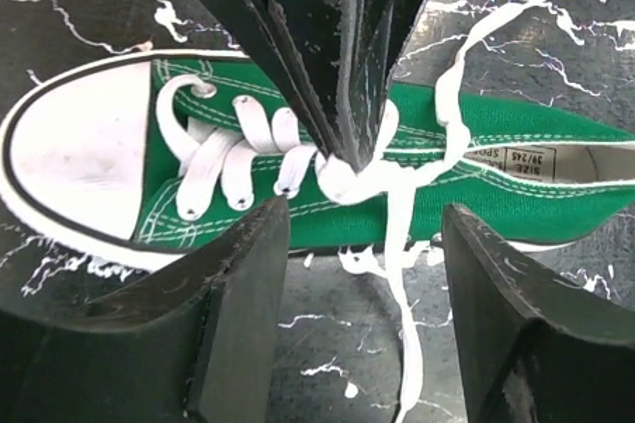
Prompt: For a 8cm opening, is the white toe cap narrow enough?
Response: yep

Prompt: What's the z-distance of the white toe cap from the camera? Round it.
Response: 20cm

